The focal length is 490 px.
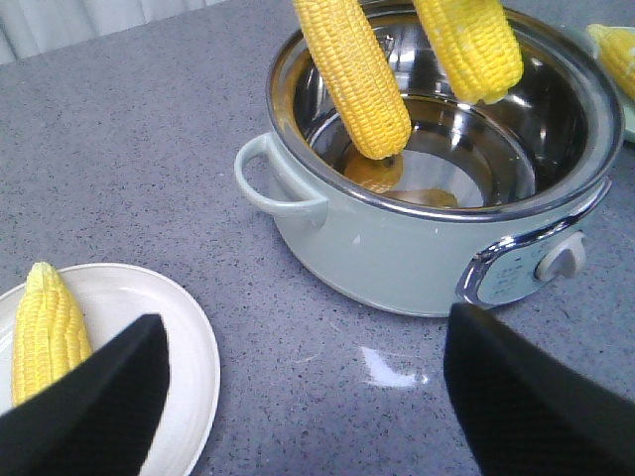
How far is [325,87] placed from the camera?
40.6 cm

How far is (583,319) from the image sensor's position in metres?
0.39

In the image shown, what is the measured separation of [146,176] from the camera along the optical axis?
18.87 inches

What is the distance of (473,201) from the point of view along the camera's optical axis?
0.42 m

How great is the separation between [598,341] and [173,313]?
320 mm

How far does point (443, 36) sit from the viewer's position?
0.32 m

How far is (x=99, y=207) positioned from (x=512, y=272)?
353 millimetres

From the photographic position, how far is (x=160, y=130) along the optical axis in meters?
0.52

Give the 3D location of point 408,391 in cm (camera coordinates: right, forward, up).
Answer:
(7.1, 35.0, -12.4)

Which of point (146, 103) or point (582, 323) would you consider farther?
point (146, 103)

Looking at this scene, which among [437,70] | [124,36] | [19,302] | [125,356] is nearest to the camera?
[125,356]

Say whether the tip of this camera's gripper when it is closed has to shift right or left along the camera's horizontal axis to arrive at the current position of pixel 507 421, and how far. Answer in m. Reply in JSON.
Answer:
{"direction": "right", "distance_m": 0.036}

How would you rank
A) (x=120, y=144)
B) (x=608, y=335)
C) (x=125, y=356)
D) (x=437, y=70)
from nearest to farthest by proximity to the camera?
(x=125, y=356) → (x=608, y=335) → (x=437, y=70) → (x=120, y=144)

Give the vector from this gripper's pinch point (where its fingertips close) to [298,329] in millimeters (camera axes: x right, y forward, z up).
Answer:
(-8, 258, -57)

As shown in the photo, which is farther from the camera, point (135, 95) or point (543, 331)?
point (135, 95)

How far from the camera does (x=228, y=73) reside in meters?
0.58

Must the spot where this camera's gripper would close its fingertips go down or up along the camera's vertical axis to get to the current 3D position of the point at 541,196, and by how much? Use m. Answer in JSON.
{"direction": "up", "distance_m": 0.041}

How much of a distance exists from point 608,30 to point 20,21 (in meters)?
0.67

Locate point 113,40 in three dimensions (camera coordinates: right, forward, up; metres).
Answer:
(-0.245, 0.624, 0.222)

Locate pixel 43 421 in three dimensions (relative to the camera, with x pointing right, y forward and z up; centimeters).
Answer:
(-3.8, 7.1, -3.0)

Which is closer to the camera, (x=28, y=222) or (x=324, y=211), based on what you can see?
(x=324, y=211)

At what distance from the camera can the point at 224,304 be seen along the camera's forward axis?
1.288ft

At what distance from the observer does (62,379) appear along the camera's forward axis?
0.08 m

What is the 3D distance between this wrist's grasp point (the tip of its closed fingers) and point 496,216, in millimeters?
190

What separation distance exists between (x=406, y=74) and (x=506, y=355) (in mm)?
389
